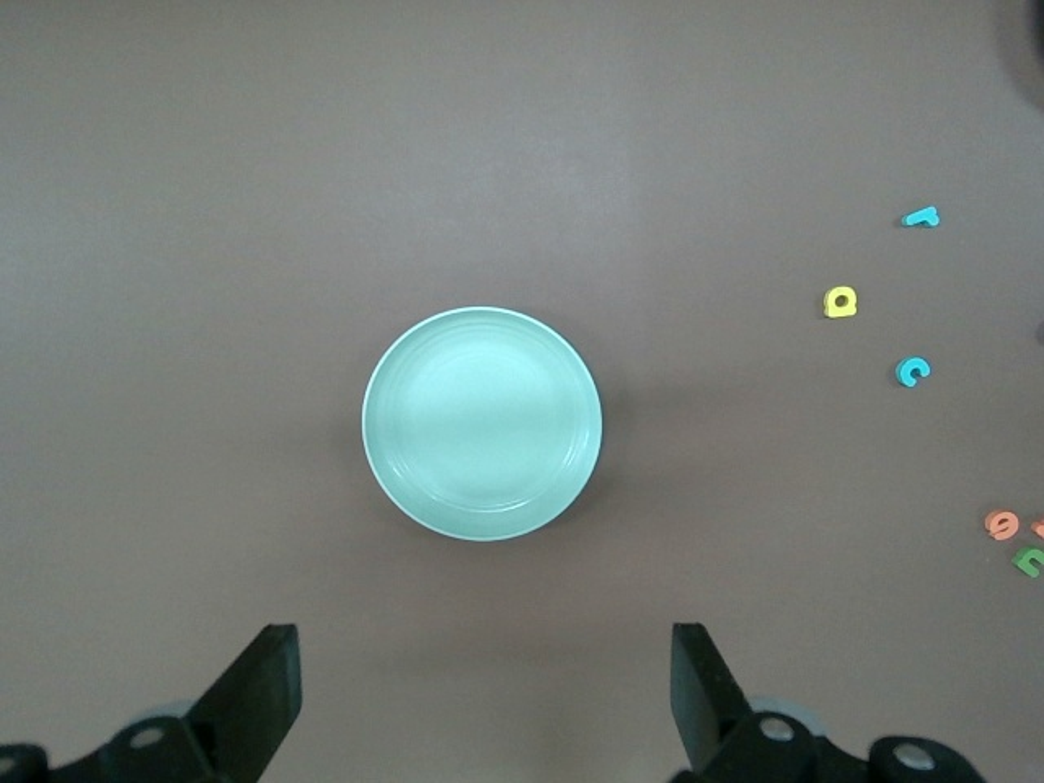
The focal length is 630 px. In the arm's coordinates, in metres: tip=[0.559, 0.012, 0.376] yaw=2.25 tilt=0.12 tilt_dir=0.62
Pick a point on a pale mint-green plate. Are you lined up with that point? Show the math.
Pale mint-green plate: pixel (480, 406)
Where the gripper would land: (518, 379)
Error right in the picture ≈ -0.032 m
Error up in the picture ≈ -0.023 m
Picture right, in the arm's axes = (cos(yaw), sin(yaw)) = (cos(2.25), sin(2.25)) = (-0.628, 0.778)
Picture up, in the arm's axes = (-sin(yaw), cos(yaw)) = (-0.778, -0.628)
Move = error right * picture right + error up * picture up = -0.032 * (-0.628, 0.778) + (-0.023) * (-0.778, -0.628) = (0.038, -0.010) m
New position = tip + move = (0.559, 0.012) + (0.038, -0.010) = (0.597, 0.002) m
Distance to move = sqrt(0.038^2 + (-0.010)^2) = 0.039 m
Lined up (within 0.02 m)? 0.039 >= 0.02, so no
